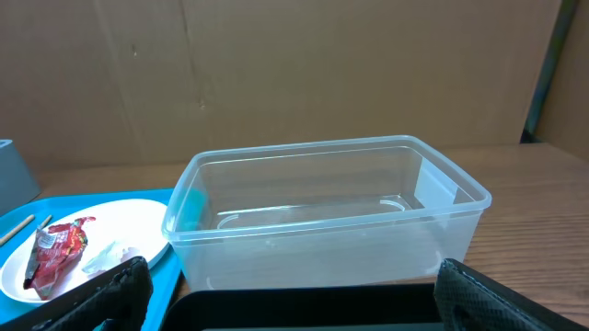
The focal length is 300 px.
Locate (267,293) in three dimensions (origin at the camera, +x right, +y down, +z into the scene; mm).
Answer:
(-22, 116, 267)

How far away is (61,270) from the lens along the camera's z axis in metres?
0.331

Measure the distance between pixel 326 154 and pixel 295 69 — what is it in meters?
0.210

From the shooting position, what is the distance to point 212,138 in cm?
61.5

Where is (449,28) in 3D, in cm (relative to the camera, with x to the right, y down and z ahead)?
(28.6, -24.6, 53.6)

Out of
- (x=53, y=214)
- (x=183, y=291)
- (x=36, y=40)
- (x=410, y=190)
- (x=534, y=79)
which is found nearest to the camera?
(x=183, y=291)

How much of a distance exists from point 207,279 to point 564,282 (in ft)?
1.211

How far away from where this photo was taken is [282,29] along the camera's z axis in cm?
52.8

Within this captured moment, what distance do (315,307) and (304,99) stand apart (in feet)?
1.333

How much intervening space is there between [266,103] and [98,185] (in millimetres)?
357

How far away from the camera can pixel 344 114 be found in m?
0.601

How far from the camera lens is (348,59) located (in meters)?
0.554

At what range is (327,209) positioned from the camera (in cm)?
45.2

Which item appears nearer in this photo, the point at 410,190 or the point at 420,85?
the point at 410,190

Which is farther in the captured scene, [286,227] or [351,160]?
[351,160]

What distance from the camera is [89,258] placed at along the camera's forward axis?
14.39 inches

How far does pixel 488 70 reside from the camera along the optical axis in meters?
0.571

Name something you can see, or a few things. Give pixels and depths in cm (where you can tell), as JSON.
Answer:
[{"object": "clear tub", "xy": [328, 216]}, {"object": "crumpled white tissue", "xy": [105, 257], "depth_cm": 36.1}, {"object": "wrapper", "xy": [51, 248], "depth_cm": 35.7}, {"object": "plate", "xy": [138, 221], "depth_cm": 41.7}]
